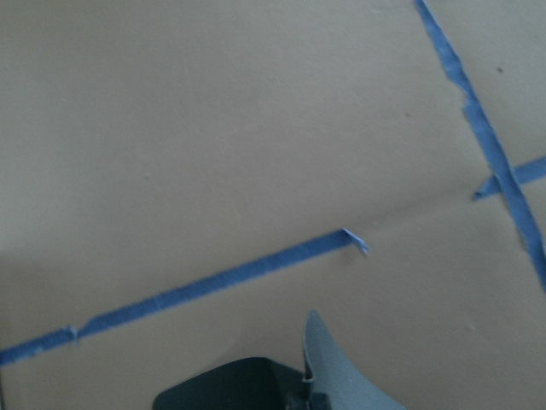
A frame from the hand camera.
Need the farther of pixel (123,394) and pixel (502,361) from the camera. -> pixel (123,394)
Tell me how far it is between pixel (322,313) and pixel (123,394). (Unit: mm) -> 129 millimeters
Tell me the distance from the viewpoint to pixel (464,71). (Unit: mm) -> 226 millimeters
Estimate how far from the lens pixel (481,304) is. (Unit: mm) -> 208 millimeters
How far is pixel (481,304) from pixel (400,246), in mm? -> 51 millimeters
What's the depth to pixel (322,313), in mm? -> 220 millimeters
